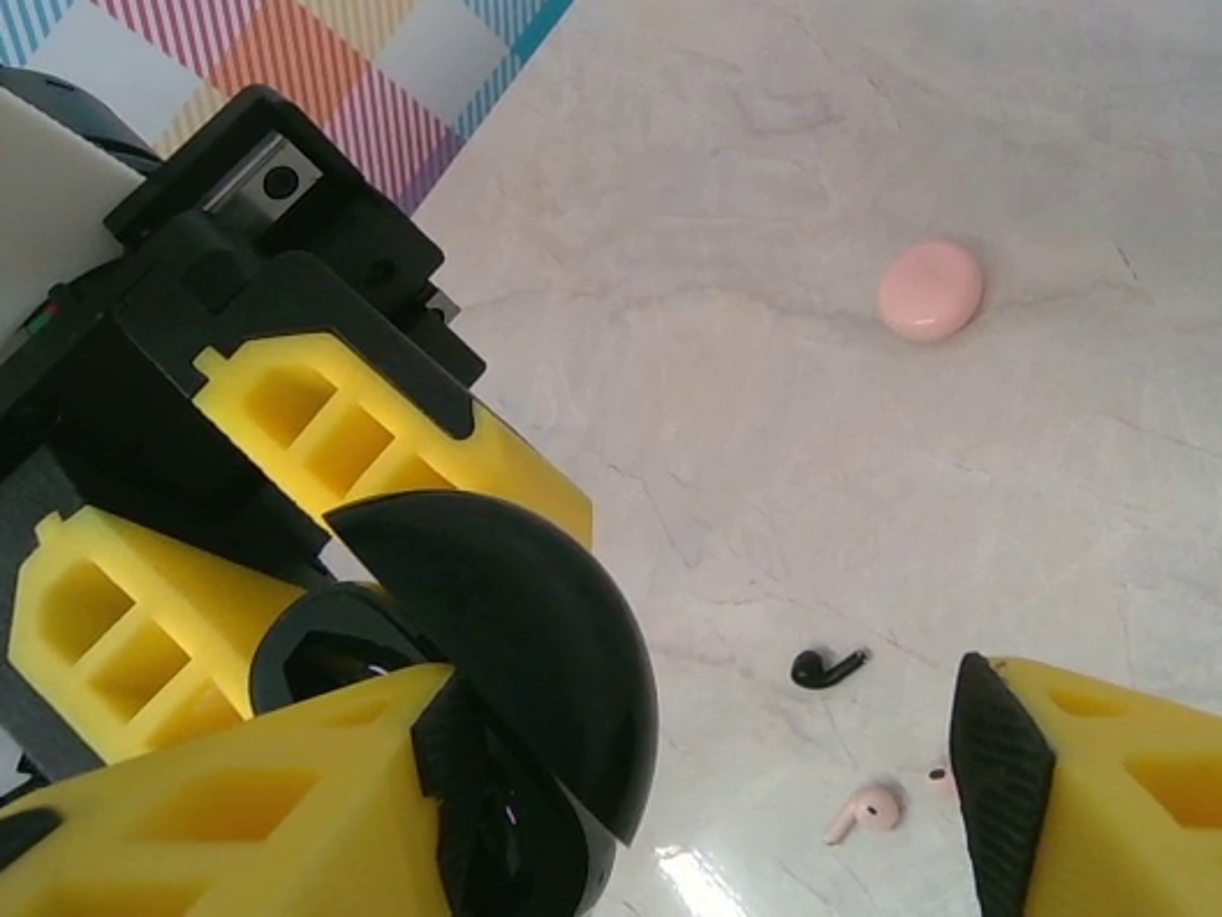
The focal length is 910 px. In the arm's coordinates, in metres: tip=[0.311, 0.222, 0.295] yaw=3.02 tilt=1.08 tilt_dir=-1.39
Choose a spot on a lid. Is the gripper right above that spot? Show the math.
Lid: at (517, 651)
Going straight down, the gripper lands at: (716, 707)
Error right in the image ≈ -0.012 m
Error up in the image ≈ 0.004 m
Image right, in the arm's axes = (cos(yaw), sin(yaw)) = (cos(3.02), sin(3.02)) = (-0.993, 0.121)
Image up, in the arm's axes = (-sin(yaw), cos(yaw)) = (-0.121, -0.993)
Move = error right × image right + error up × image up = -0.012 × (-0.993, 0.121) + 0.004 × (-0.121, -0.993) = (0.011, -0.005) m
Goal = tip + move = (0.311, 0.222) + (0.011, -0.005) = (0.322, 0.217) m
Length of the move = √(0.011² + (-0.005)²) = 0.012 m
Lined up (within 0.02 m)? 0.012 < 0.02, so yes
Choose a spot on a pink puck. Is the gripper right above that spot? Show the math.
Pink puck: at (931, 292)
Going straight down, the gripper lands at: (716, 707)
Error right in the image ≈ -0.032 m (as if seen from straight overhead; perspective puts the point's pixel right of the landing spot)
Error up in the image ≈ 0.225 m
Image right, in the arm's axes = (cos(yaw), sin(yaw)) = (cos(3.02), sin(3.02)) = (-0.993, 0.121)
Image up, in the arm's axes = (-sin(yaw), cos(yaw)) = (-0.121, -0.993)
Move = error right × image right + error up × image up = -0.032 × (-0.993, 0.121) + 0.225 × (-0.121, -0.993) = (0.005, -0.227) m
Goal = tip + move = (0.311, 0.222) + (0.005, -0.227) = (0.316, -0.005) m
Length of the move = √(0.005² + (-0.227)²) = 0.227 m
Lined up (within 0.02 m)? 0.227 ≥ 0.02, so no
